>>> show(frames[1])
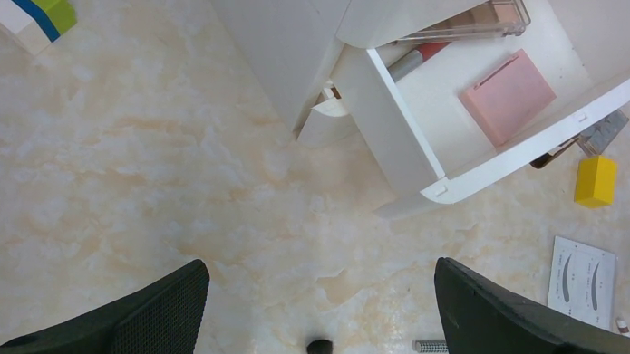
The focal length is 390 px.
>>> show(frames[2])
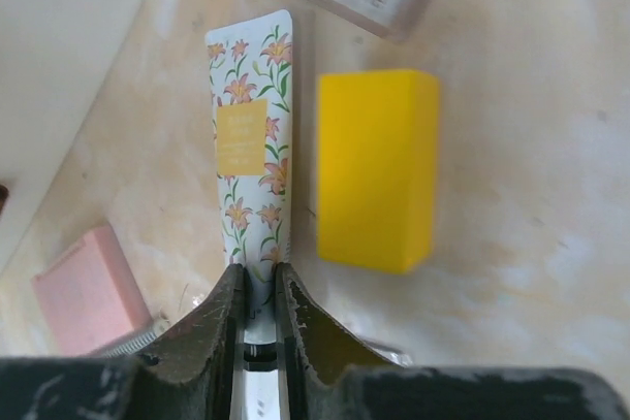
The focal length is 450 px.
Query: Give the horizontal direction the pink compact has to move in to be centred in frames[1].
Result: left
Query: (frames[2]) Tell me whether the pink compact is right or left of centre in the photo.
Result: left
